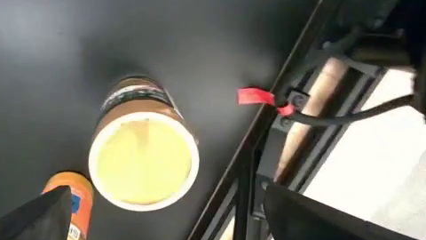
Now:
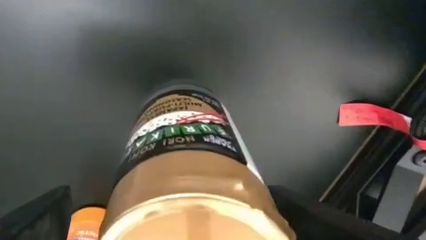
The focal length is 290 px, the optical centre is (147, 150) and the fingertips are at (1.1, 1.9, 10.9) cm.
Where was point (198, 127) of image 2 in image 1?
[146, 91]
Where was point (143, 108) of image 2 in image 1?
[110, 91]
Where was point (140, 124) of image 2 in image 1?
[110, 94]
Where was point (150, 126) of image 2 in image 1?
[117, 93]
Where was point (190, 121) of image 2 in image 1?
[141, 89]
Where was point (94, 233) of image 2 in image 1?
[79, 190]
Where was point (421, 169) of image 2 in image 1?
[284, 128]
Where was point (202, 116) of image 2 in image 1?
[149, 87]
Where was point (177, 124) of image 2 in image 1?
[133, 90]
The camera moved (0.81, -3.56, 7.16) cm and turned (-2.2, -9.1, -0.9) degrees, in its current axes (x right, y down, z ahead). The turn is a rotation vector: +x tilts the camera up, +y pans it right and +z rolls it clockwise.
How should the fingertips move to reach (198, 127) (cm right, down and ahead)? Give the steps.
Same point in image 1: (146, 91)
Lens distortion: small
Without the rotation = (146, 91) rotated by (2.2, 9.1, 0.9) degrees = (194, 79)
Disparity in y = 79 - 127 = -48 px
Pixels from centre = 79 - 150 = -71 px
Depth = (focal length · move down - pixels from centre · move ahead) / disparity = (290 · (-3.56) - (-71) · 7.16) / (-48) = (-1032.4 - (-508.36)) / (-48) = -524.04 / (-48) = 10.9 cm
Right of the camera = (x - centre x) · depth / focal length = (198 - 147) · 10.9 / 290 = 1.9 cm
Down from the camera = (y - centre y) · depth / focal length = (127 - 150) · 10.9 / 290 = -0.9 cm
Offset = (right, down, depth) - fingertips = (1.9, -0.9, 10.9) - (1.1, 1.9, 10.9) = (0.8, -2.8, 0.0) cm
Between the fingers? no
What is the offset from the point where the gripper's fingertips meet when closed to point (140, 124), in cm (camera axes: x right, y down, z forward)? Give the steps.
Same point in image 1: (110, 94)
Lens distortion: small
Without the rotation = (110, 94) rotated by (2.2, 9.1, 0.9) degrees = (157, 83)
Disparity in y = 83 - 124 = -41 px
Pixels from centre = 83 - 150 = -67 px
Depth = (focal length · move down - pixels from centre · move ahead) / disparity = (290 · (-3.56) - (-67) · 7.16) / (-41) = (-1032.4 - (-479.72)) / (-41) = -552.68 / (-41) = 13.5 cm
Right of the camera = (x - centre x) · depth / focal length = (140 - 147) · 13.5 / 290 = -0.3 cm
Down from the camera = (y - centre y) · depth / focal length = (124 - 150) · 13.5 / 290 = -1.2 cm
Offset = (right, down, depth) - fingertips = (-0.3, -1.2, 13.5) - (1.1, 1.9, 10.9) = (-1.4, -3.1, 2.6) cm
Between the fingers? no
